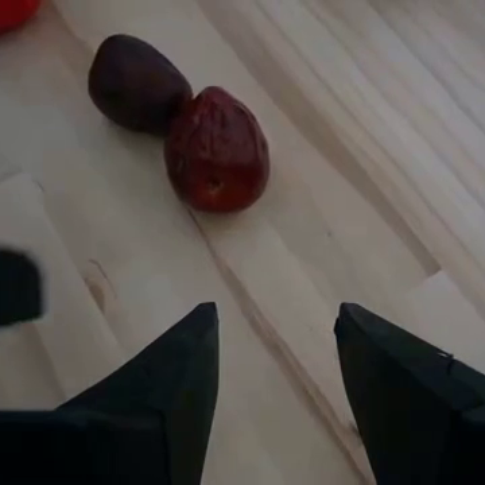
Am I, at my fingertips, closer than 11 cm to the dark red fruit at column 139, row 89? no
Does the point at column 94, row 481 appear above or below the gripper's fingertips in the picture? below
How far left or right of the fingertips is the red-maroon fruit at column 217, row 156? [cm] left 2.5 cm
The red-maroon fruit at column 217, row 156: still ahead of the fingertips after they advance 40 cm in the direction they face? no
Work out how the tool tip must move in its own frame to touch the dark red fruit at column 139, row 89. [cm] left 8.2 cm, up 5.1 cm, forward 23.3 cm
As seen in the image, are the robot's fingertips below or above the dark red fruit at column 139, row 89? below
